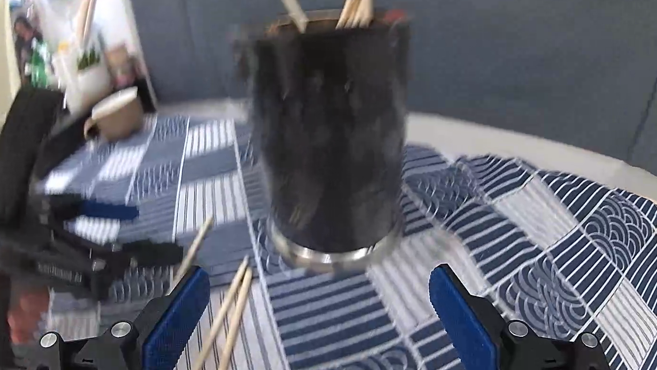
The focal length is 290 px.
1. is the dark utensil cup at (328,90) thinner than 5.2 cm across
No
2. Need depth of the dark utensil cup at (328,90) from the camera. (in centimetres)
Around 13.5 cm.
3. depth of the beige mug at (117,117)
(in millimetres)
Depth: 415 mm.
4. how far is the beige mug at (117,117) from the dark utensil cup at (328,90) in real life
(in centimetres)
roughly 45.7 cm
